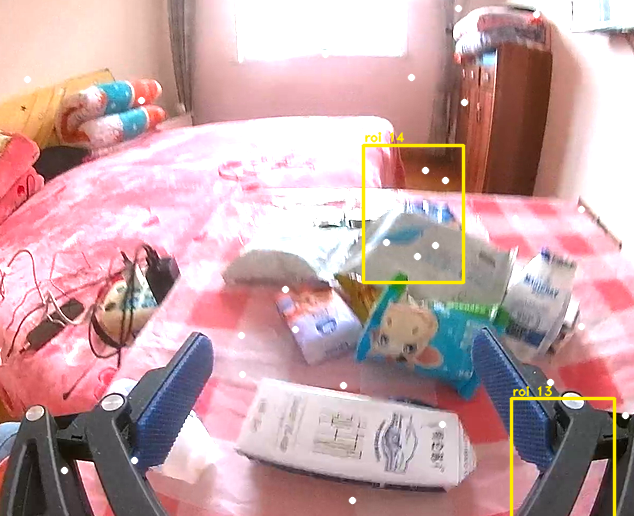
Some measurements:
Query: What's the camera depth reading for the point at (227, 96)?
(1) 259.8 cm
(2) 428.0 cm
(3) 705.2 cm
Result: (1)
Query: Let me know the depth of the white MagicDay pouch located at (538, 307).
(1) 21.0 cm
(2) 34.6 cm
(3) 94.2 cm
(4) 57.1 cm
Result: (1)
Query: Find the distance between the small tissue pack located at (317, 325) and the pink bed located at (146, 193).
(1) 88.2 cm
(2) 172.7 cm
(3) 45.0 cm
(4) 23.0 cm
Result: (1)
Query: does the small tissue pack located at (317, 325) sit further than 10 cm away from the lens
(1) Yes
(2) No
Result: (1)
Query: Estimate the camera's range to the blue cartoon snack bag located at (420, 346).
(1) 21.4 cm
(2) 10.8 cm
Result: (1)
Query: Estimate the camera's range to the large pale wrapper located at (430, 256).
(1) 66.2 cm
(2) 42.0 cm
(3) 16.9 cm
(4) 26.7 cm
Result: (4)
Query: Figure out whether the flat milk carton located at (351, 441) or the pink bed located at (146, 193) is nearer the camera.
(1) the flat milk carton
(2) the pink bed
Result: (1)
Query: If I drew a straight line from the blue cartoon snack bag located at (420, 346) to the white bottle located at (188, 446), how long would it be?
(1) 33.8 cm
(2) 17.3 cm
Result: (2)
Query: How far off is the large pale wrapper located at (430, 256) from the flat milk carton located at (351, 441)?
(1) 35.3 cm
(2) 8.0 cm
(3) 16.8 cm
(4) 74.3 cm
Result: (3)
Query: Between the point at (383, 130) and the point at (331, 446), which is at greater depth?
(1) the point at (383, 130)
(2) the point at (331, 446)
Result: (1)
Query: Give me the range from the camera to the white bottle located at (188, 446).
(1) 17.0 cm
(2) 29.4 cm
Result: (1)
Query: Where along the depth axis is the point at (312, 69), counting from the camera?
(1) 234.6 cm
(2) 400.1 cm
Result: (1)
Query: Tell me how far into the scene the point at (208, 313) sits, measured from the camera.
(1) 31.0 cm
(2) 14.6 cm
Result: (1)
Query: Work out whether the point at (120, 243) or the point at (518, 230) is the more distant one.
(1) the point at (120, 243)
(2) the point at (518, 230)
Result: (1)
